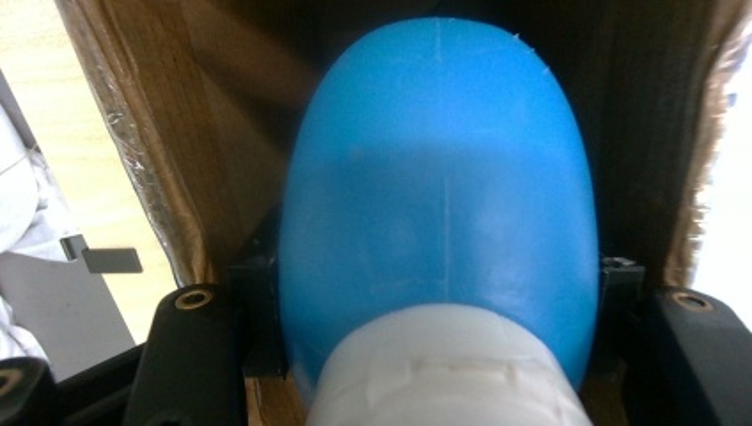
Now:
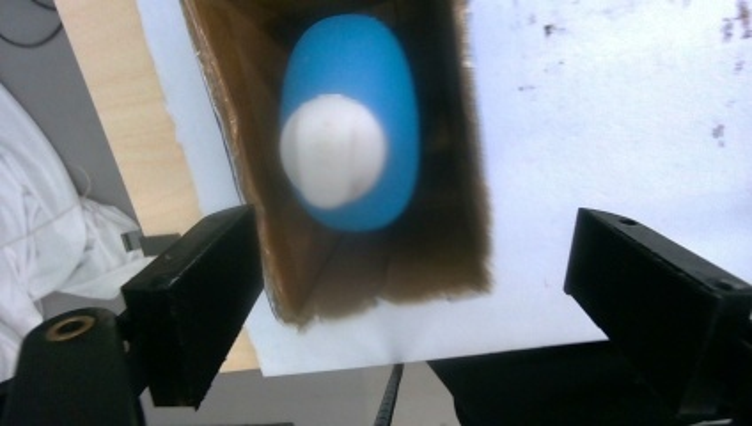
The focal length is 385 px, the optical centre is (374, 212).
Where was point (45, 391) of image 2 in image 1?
on the gripper
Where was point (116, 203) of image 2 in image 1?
hidden
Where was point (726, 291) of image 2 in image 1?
on the gripper
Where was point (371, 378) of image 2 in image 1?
hidden
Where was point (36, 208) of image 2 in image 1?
out of view
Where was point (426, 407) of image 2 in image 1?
hidden
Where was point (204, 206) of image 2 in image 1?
hidden
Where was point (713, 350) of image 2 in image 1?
on the gripper
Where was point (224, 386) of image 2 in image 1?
hidden
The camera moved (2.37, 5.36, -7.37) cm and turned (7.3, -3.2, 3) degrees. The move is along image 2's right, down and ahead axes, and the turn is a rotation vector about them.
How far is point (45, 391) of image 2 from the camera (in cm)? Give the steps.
In image 1: it moves with the camera, so can't triangulate
Estimated depth ≈ 5.1 cm
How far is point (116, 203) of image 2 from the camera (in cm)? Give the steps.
In image 1: hidden, so can't triangulate
Estimated depth ≈ 106.5 cm
